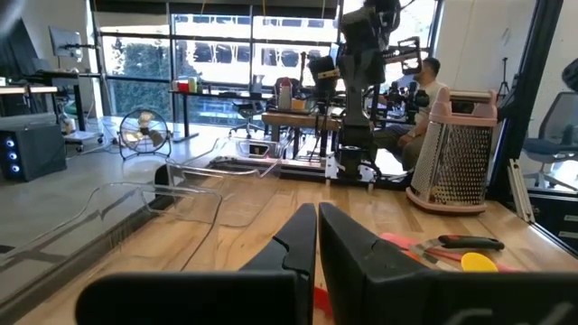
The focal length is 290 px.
horizontal and vertical gripper correction for the yellow spoon ... 24.1 cm to the right, then 20.4 cm down
distance camera to the yellow spoon ... 39.5 cm
